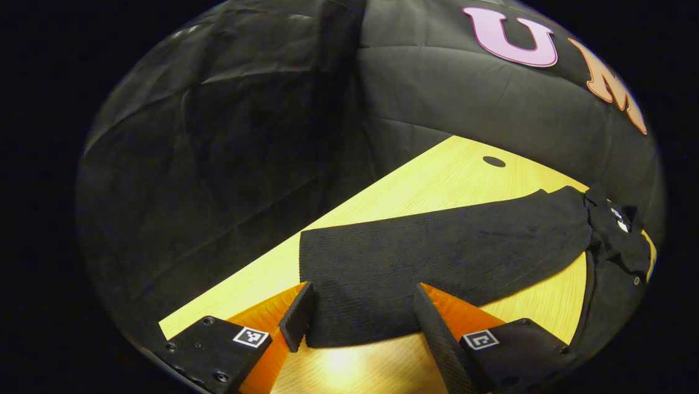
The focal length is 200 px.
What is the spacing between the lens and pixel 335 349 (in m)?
0.092

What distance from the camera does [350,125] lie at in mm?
643

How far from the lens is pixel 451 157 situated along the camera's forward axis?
332 millimetres

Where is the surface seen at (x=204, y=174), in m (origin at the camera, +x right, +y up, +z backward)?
(-0.281, 0.053, -0.305)

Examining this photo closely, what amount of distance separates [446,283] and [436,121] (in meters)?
0.554

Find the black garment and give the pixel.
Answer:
[611,243]

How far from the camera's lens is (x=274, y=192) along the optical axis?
464mm

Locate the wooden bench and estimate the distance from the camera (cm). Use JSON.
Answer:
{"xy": [443, 181], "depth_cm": 25.9}

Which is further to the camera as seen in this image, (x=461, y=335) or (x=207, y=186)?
(x=207, y=186)

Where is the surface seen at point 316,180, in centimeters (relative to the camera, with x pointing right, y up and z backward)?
(-10.0, 5.8, -58.5)

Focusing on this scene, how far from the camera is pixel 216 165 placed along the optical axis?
12.56 inches

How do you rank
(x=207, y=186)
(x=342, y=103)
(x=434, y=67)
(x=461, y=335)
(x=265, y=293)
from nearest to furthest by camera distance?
(x=461, y=335) < (x=265, y=293) < (x=207, y=186) < (x=434, y=67) < (x=342, y=103)

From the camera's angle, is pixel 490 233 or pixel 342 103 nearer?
pixel 490 233

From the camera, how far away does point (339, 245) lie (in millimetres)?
177

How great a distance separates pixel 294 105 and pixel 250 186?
9.57 inches

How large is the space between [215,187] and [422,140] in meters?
0.594

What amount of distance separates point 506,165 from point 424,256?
31.1 centimetres

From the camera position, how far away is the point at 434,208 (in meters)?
0.209

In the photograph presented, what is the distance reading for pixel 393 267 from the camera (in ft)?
0.486
